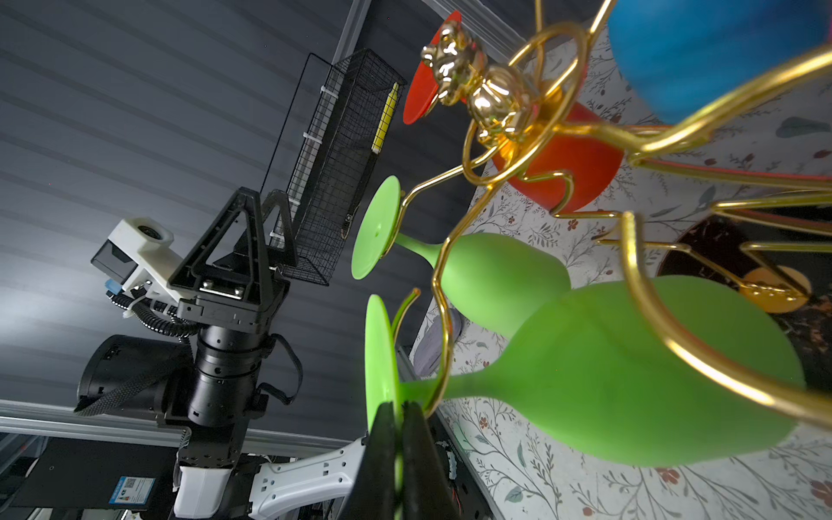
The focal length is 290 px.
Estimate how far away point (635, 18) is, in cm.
16.3
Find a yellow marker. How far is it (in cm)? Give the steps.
Location: (394, 92)
Edges: (374, 152), (397, 83)
Apparent size = √((397 − 374)² + (152 − 83)²) = 73 px
Real size ≈ 11.9 cm
Depth = focal length × real size / apparent size = 290 × 11.9 / 73 = 47.3 cm
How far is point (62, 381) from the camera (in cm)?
55.8
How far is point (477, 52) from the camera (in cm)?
11.2
